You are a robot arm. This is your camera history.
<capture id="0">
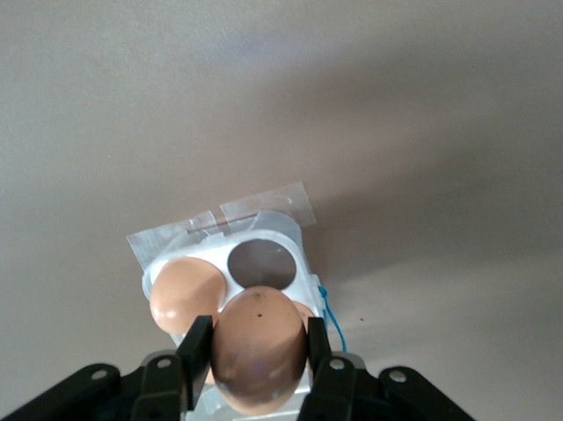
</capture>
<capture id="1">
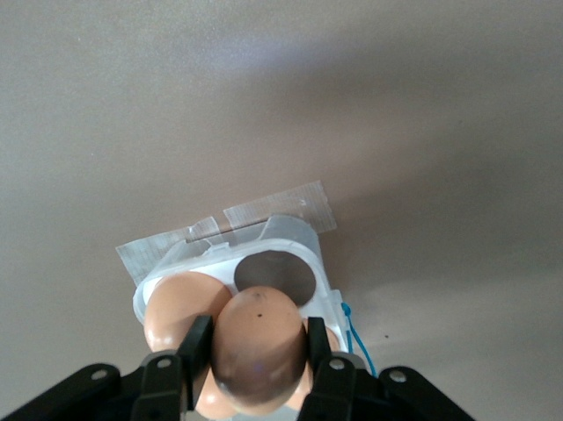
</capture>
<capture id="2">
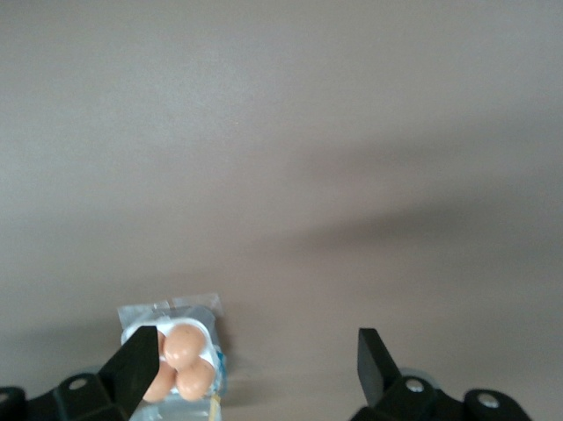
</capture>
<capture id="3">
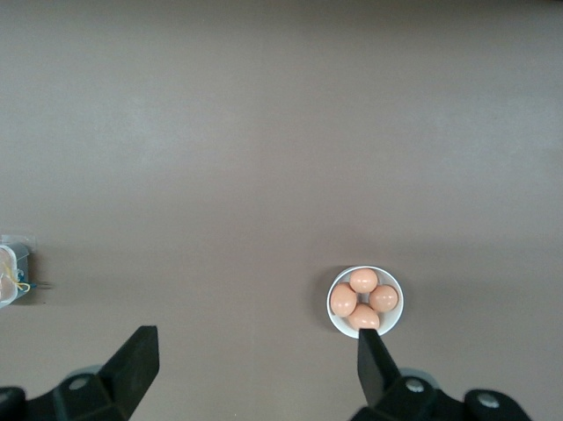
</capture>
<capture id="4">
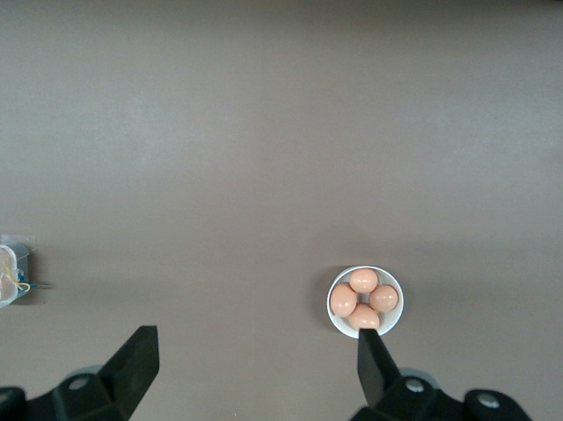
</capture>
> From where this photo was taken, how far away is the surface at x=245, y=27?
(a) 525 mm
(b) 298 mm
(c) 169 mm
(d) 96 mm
a
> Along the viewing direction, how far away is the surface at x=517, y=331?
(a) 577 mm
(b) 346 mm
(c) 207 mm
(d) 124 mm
a
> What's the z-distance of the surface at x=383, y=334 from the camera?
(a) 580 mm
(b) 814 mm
a
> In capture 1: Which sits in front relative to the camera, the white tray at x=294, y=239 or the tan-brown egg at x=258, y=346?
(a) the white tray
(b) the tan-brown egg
b
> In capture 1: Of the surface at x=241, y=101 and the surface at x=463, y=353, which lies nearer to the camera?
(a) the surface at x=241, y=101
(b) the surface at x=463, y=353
a
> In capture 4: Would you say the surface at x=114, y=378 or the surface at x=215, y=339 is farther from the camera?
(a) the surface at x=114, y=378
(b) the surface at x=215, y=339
b
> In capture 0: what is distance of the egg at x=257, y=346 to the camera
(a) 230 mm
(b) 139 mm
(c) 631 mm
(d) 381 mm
b
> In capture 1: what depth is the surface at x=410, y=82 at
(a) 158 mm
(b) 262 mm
a
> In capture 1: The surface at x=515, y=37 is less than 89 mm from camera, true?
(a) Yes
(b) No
b
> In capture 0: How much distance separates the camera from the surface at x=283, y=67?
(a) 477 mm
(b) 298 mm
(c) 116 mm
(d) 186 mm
d
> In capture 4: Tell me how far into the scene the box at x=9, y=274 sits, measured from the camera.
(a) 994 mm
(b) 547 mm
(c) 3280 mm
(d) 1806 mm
b
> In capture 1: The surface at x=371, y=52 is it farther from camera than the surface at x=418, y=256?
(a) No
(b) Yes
a
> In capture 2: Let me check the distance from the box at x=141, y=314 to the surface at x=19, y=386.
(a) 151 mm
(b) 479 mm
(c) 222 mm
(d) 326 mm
c
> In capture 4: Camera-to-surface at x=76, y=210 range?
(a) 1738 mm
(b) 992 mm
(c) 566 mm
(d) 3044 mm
c
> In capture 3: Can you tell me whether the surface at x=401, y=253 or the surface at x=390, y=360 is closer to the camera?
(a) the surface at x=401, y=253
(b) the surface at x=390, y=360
b
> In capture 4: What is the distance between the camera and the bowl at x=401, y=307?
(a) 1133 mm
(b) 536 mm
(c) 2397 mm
b
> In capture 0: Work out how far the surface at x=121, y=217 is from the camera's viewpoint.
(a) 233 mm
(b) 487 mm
a
